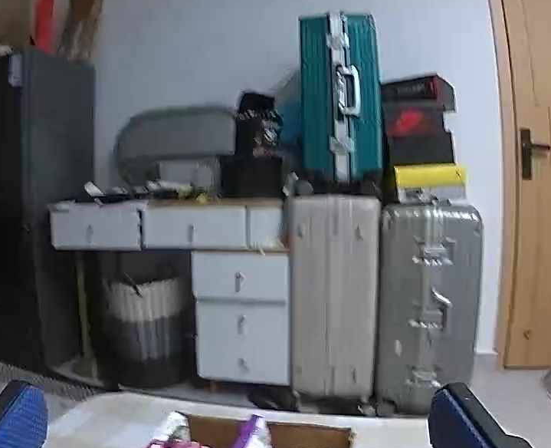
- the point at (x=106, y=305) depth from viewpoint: 83.7 inches
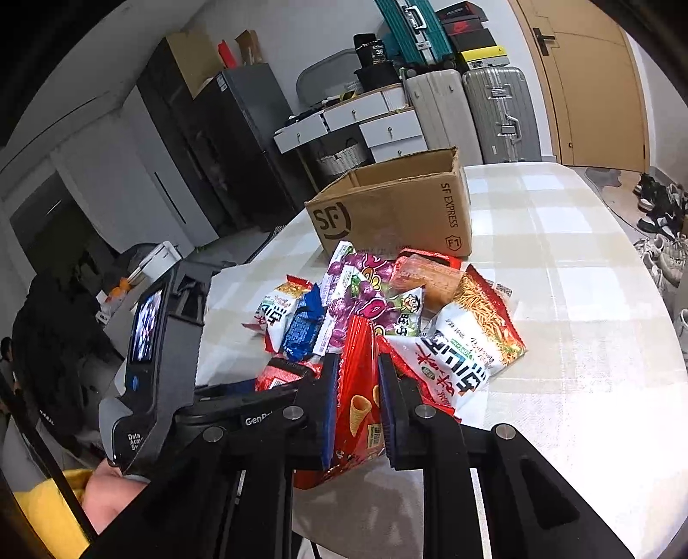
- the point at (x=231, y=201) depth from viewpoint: 97.3 inches
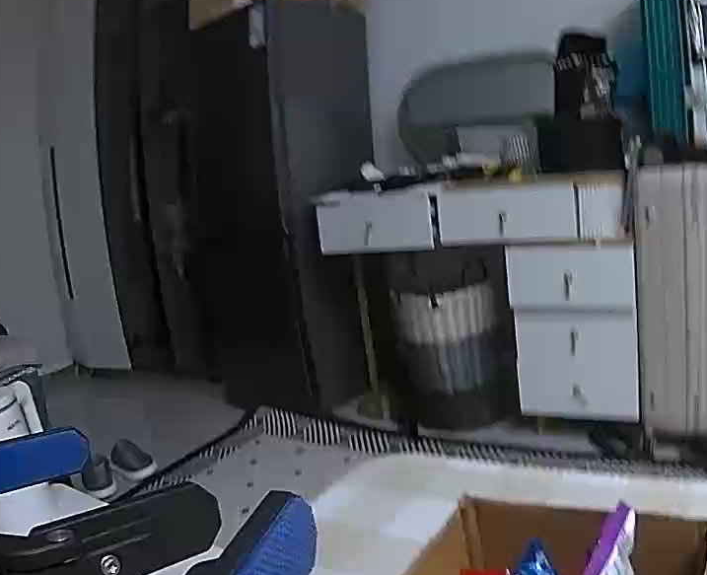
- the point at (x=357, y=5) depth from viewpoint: 104.4 inches
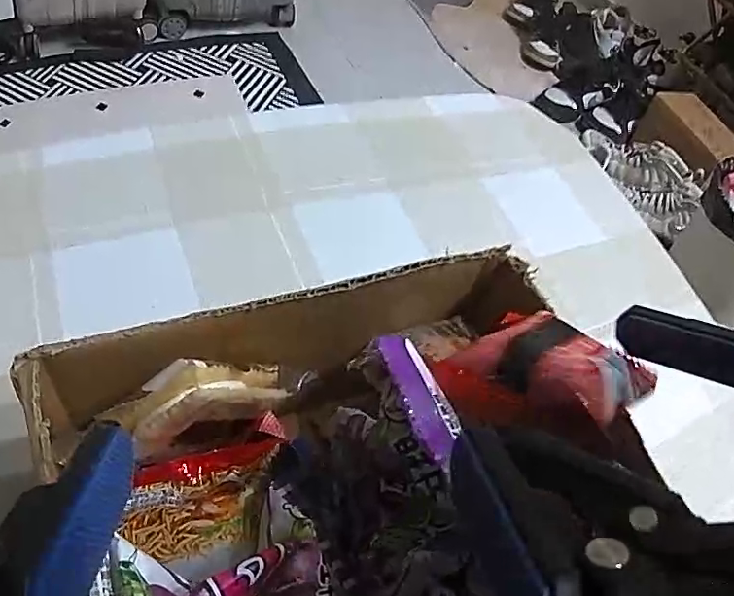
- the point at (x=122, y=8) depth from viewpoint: 54.2 inches
